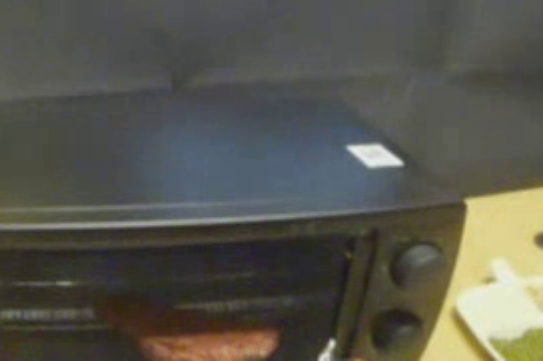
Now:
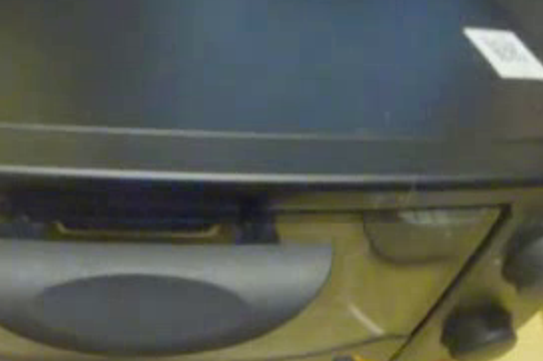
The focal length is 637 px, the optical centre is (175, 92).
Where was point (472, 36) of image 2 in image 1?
[352, 149]
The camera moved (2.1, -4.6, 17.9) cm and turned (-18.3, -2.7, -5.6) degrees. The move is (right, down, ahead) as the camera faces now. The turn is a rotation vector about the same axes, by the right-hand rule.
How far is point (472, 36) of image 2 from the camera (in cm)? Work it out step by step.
Match in image 1: (352, 149)
Lens distortion: too large to triangulate
Depth ≈ 25.3 cm
